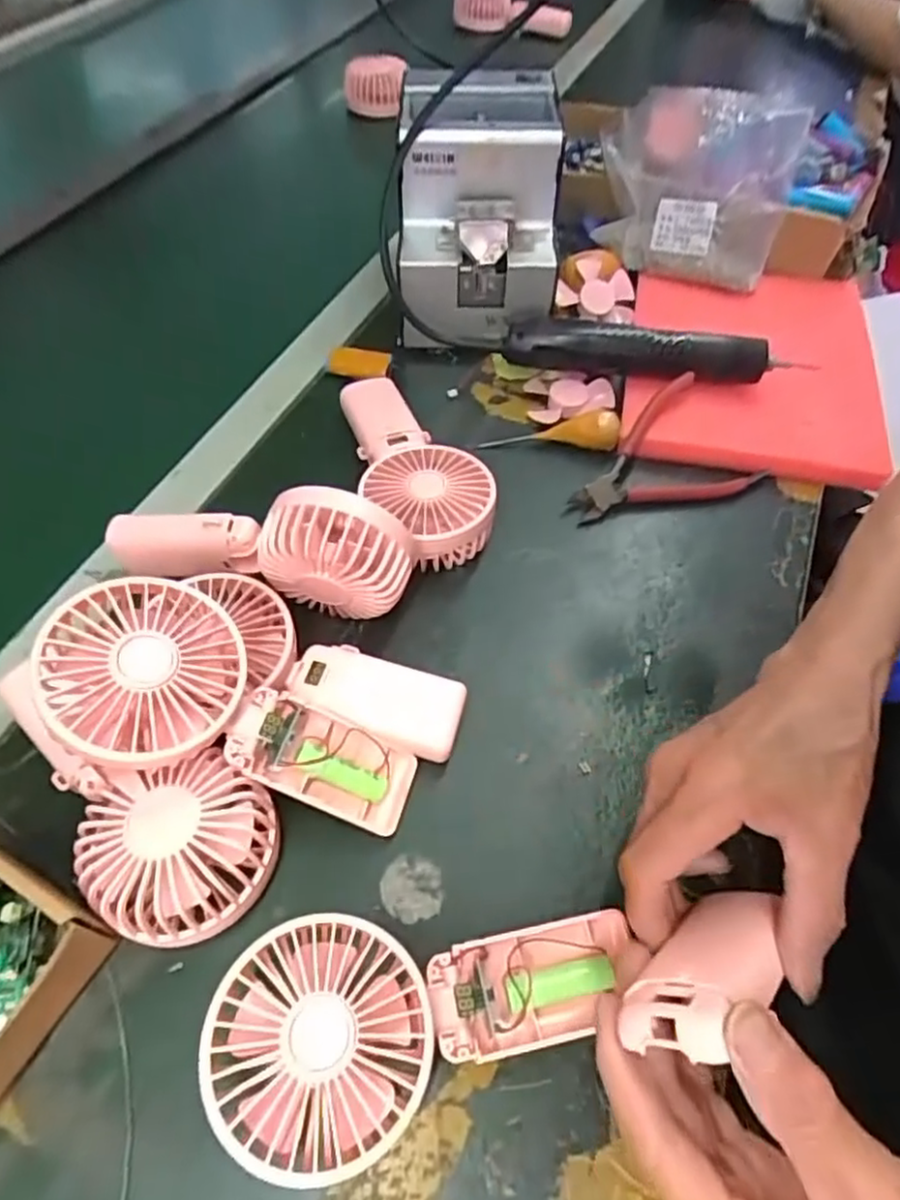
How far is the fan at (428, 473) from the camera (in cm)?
48.3
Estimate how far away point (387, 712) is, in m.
0.37
